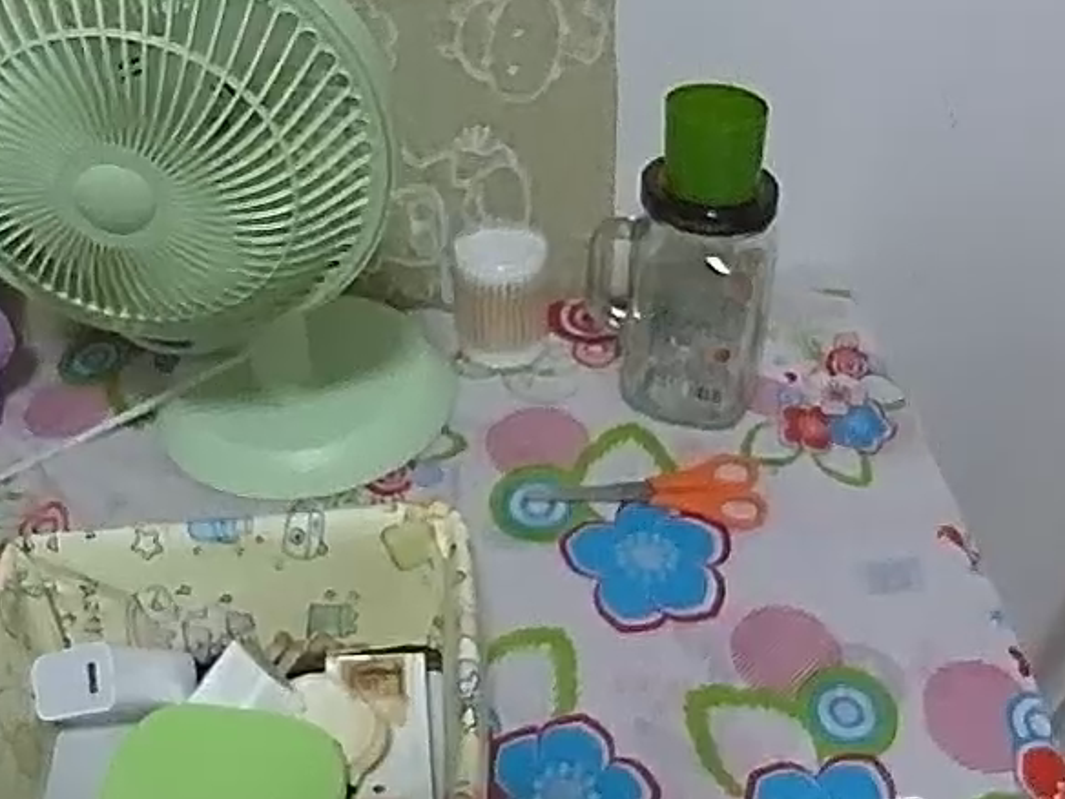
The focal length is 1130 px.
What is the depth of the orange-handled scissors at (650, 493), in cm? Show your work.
Actual size ≈ 10.9 cm
Endpoints: (560, 493), (761, 493)
Apparent size = 761 - 560 = 201 px
Distance from the camera = focal length × actual size / apparent size = 1130 × 10.9 / 201 = 61.3 cm
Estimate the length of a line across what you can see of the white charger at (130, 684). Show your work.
Actual size ≈ 7.2 cm
Endpoints: (31, 684), (197, 684)
Apparent size = 197 - 31 = 166 px
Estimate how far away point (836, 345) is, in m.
0.668
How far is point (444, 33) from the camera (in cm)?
60.7
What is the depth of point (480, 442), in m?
0.628
